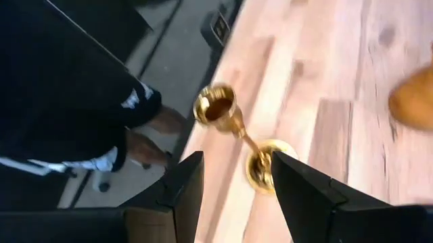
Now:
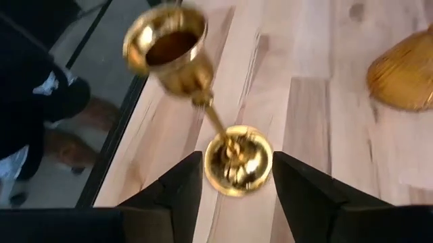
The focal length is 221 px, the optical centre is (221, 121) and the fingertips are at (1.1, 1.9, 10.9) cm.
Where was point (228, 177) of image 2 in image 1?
[264, 180]
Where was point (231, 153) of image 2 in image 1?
[265, 162]
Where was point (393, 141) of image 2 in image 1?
[407, 157]
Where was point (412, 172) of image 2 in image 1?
[422, 185]
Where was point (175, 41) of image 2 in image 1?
[221, 104]
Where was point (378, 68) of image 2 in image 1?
[398, 92]
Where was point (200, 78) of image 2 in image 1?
[236, 123]
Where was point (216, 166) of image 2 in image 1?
[253, 171]
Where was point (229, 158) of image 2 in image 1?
[264, 166]
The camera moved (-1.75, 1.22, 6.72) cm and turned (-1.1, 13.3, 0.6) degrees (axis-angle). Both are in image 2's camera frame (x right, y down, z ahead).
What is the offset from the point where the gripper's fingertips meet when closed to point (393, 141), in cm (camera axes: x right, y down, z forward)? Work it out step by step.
Same point in image 1: (407, 157)
Lens distortion: small
Without the rotation = (407, 157) rotated by (1.1, -13.3, -0.6) degrees = (333, 146)
Disparity in x = 333 - 393 = -60 px
Pixels from centre = 333 - 221 = 112 px
Depth = (focal length * move right - pixels from centre * move ahead) / disparity = (221 * (-1.75) - 112 * 6.72) / (-60) = (-386.75 - 752.64) / (-60) = -1139.39 / (-60) = 19.0 cm
Right of the camera = (x - centre x) * depth / focal length = (393 - 221) * 19.0 / 221 = 14.8 cm
Down from the camera = (y - centre y) * depth / focal length = (141 - 121) * 19.0 / 221 = 1.7 cm
From the fingertips = (right, down, depth) - fingertips = (14.8, 1.7, 19.0) - (1.1, 1.9, 10.9) = (13.7, -0.2, 8.1) cm
If I closed now, would that point be between the fingertips? no
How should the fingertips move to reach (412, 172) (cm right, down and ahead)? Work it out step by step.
Same point in image 1: (422, 185)
Lens distortion: small
Without the rotation = (422, 185) rotated by (1.1, -13.3, -0.6) degrees = (343, 169)
Disparity in x = 343 - 412 = -69 px
Pixels from centre = 343 - 221 = 122 px
Depth = (focal length * move right - pixels from centre * move ahead) / disparity = (221 * (-1.75) - 122 * 6.72) / (-69) = (-386.75 - 819.84) / (-69) = -1206.59 / (-69) = 17.5 cm
Right of the camera = (x - centre x) * depth / focal length = (412 - 221) * 17.5 / 221 = 15.1 cm
Down from the camera = (y - centre y) * depth / focal length = (172 - 121) * 17.5 / 221 = 4.0 cm
From the fingertips = (right, down, depth) - fingertips = (15.1, 4.0, 17.5) - (1.1, 1.9, 10.9) = (14.0, 2.1, 6.6) cm
If I closed now, would that point be between the fingertips? no
